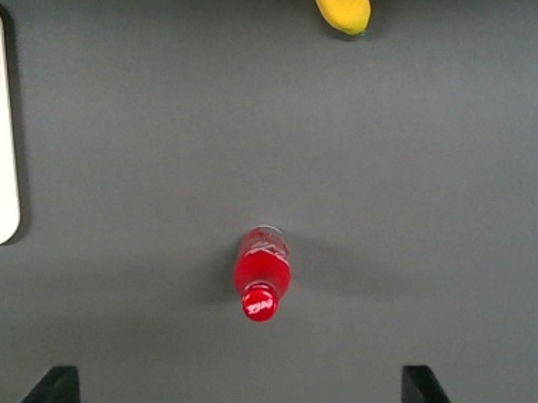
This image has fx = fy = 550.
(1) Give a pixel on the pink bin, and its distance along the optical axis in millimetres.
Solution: This image doesn't seem to have a pink bin in it.
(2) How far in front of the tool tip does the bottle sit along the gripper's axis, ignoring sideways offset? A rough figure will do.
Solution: Something like 300 millimetres.
